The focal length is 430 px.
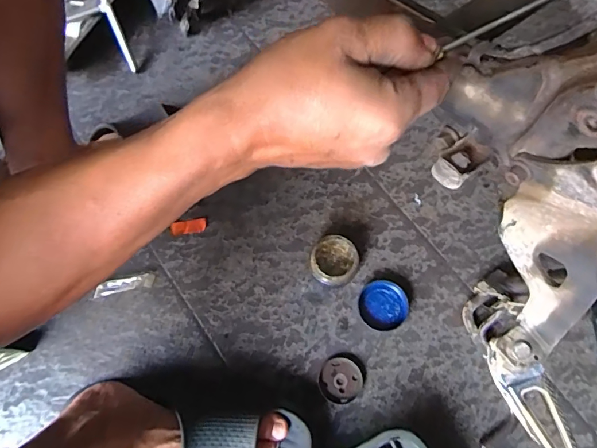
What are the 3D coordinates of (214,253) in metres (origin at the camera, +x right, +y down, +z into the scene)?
(-0.109, 0.038, 0.561)

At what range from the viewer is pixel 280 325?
53.1 centimetres

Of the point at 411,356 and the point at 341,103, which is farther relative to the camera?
the point at 411,356

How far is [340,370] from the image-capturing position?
0.51m

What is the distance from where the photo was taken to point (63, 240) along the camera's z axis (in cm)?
22.5

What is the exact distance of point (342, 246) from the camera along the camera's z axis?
1.812ft

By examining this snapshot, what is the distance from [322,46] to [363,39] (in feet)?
0.07

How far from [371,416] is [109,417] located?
28.2 cm

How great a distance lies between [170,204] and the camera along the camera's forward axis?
0.24 m

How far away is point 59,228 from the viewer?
0.22m

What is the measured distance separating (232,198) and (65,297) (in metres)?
0.35

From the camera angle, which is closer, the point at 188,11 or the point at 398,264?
the point at 398,264

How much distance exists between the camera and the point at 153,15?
677mm

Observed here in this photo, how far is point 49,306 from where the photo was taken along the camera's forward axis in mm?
243

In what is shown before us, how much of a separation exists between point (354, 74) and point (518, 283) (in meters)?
0.39

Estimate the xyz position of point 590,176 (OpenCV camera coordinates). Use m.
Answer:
(0.160, -0.026, 0.236)

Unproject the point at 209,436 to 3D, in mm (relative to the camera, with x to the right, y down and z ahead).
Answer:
(-87, 208, 423)

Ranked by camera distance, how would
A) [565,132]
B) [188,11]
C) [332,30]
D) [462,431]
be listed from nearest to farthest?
[332,30] < [565,132] < [462,431] < [188,11]

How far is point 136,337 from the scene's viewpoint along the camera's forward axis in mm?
526

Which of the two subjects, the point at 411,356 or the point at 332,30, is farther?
the point at 411,356

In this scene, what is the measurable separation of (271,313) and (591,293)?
357mm

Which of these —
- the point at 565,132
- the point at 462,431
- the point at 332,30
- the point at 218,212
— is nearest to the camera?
the point at 332,30

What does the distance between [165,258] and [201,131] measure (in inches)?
14.41
